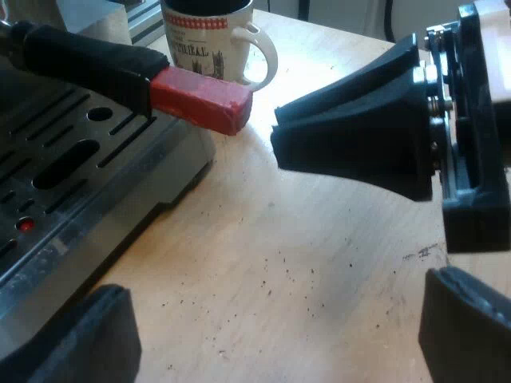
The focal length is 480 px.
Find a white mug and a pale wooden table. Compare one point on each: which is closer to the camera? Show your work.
White mug: at (219, 40), depth ~ 41.8 cm
Pale wooden table: at (319, 240), depth ~ 36.5 cm
Compare the depths: 36.5 < 41.8
Closer to the camera: pale wooden table
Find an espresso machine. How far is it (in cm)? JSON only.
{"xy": [97, 215], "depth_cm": 31.1}
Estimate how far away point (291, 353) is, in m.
0.299
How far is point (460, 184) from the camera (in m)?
0.161
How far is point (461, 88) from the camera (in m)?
0.180
